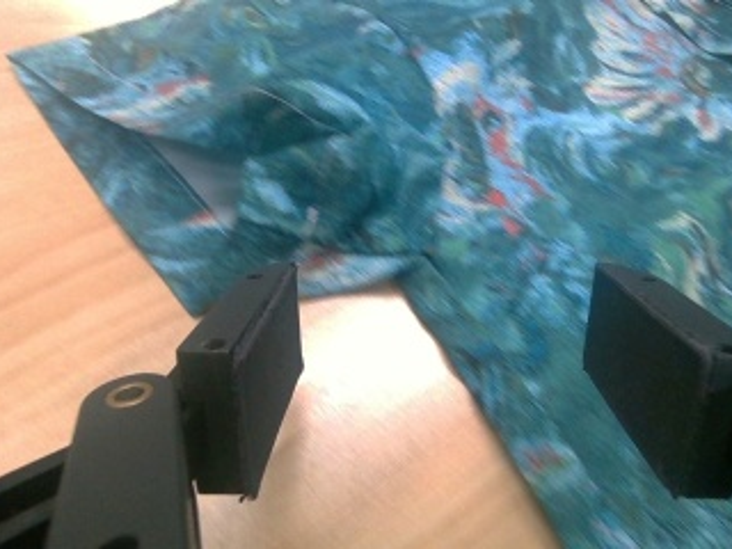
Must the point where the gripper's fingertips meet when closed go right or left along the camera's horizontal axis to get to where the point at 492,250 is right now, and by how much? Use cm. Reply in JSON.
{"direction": "right", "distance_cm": 2.2}

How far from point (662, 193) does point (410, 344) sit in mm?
111

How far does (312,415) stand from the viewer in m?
0.123

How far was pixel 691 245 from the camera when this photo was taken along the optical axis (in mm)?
159

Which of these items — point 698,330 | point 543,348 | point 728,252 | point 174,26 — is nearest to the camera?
point 698,330

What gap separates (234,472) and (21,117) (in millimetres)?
154

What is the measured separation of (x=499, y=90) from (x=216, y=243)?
12.0cm

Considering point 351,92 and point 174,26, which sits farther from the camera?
point 174,26

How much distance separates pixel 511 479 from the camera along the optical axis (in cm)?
11.9

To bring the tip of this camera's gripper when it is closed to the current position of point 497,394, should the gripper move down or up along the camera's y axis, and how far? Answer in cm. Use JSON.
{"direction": "down", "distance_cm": 2.4}

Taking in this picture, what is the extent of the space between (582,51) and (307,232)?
15.5 cm

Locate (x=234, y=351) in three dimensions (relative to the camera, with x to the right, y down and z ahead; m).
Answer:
(-0.018, 0.011, 0.070)

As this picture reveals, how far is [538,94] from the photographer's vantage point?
7.57 inches

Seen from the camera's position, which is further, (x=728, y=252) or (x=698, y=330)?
(x=728, y=252)

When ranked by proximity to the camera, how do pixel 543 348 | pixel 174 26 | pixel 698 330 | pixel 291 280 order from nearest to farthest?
pixel 698 330, pixel 291 280, pixel 543 348, pixel 174 26

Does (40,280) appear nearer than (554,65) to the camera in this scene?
Yes

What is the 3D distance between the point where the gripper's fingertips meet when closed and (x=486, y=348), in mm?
30

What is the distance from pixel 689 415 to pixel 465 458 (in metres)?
0.064

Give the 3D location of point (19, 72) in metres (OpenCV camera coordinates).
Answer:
(-0.118, -0.069, 0.178)

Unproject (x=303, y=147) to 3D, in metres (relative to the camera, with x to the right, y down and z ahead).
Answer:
(-0.018, -0.036, 0.143)

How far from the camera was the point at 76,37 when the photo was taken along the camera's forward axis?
0.623 ft

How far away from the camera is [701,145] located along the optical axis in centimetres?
18.6

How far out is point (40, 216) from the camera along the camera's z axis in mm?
147

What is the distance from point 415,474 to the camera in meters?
0.117

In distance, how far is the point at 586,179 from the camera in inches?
6.72

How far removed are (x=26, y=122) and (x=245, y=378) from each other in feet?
0.478

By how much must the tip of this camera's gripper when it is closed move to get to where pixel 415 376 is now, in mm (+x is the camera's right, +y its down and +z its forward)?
(-4, 19, 18)
